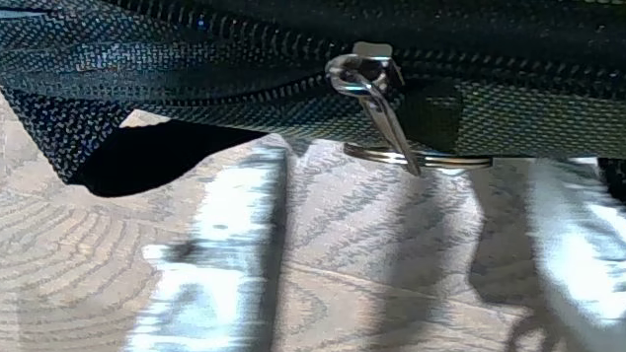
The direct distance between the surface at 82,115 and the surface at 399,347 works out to 183 millimeters.
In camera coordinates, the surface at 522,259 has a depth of 255 millimeters.
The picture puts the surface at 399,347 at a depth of 285 millimeters.
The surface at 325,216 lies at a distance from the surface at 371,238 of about 24 millimeters.
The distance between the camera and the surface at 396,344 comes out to 285 millimeters.
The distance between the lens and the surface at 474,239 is 262 millimeters.
